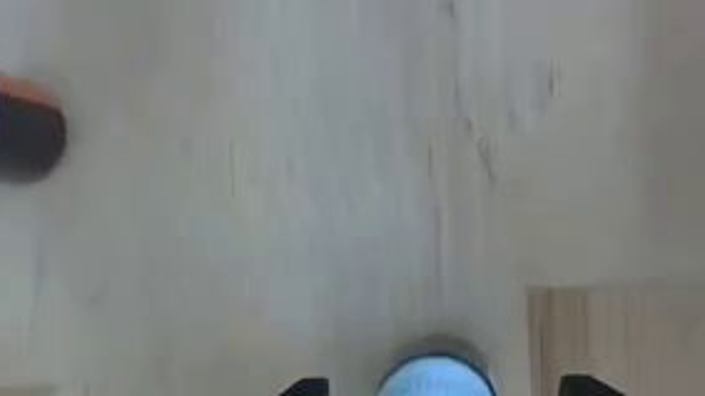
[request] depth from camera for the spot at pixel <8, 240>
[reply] Approximately 6.1in
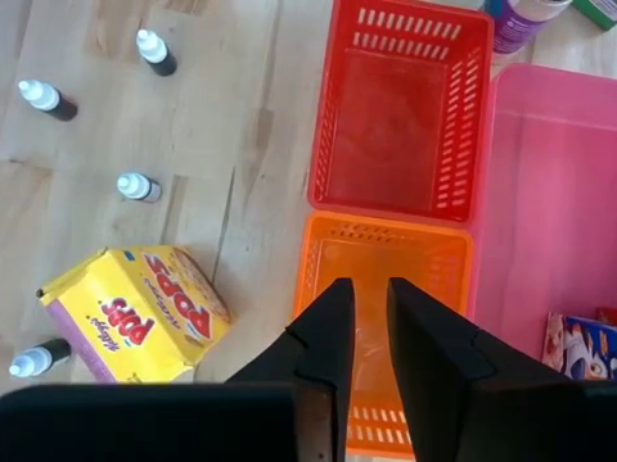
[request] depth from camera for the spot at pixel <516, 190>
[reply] Approximately 13.1in
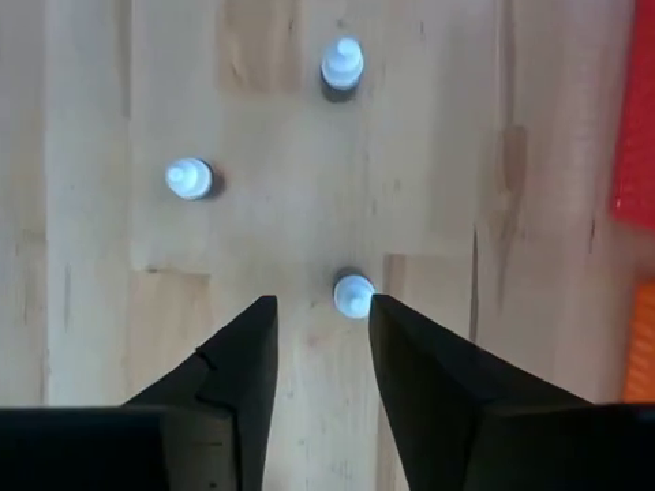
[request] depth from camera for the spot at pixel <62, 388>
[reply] Approximately 9.0in
